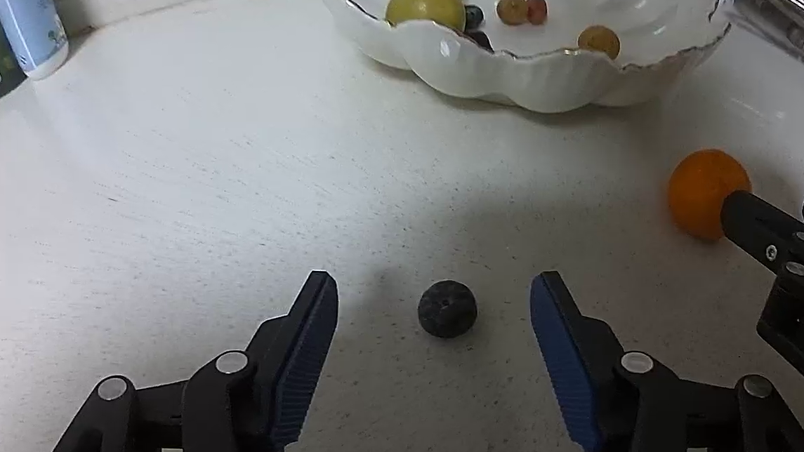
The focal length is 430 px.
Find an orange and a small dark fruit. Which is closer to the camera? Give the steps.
Orange: at (706, 188), depth: about 17.0 cm
Small dark fruit: at (447, 309), depth: about 14.9 cm
Depths: 14.9 < 17.0
Answer: small dark fruit
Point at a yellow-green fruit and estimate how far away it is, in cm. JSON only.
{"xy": [426, 3], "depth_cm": 23.3}
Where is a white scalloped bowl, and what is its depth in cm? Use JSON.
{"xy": [649, 86], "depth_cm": 19.7}
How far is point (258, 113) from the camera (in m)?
0.241
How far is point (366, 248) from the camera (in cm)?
18.1
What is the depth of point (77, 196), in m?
0.192
